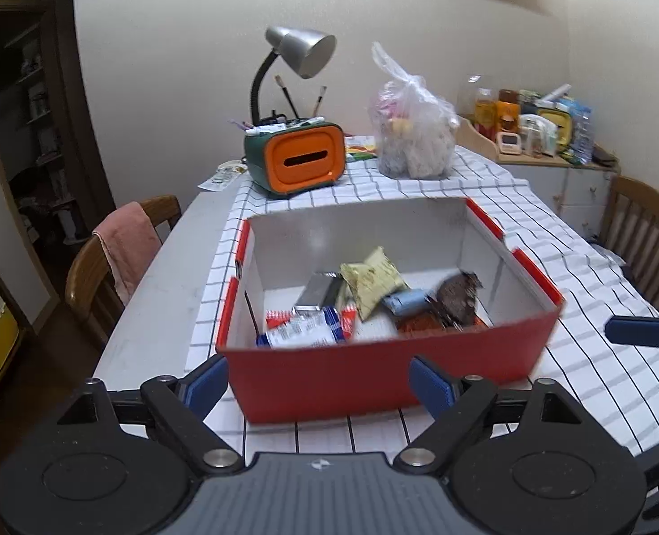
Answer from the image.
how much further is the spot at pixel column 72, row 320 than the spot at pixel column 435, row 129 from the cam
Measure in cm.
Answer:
88.9 cm.
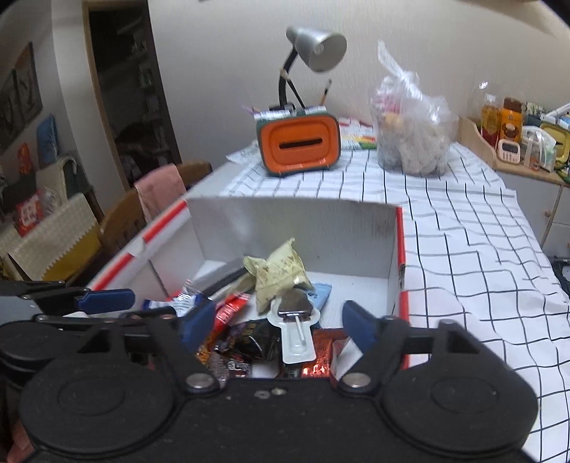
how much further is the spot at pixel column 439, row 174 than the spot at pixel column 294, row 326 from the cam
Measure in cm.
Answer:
30.2 cm.
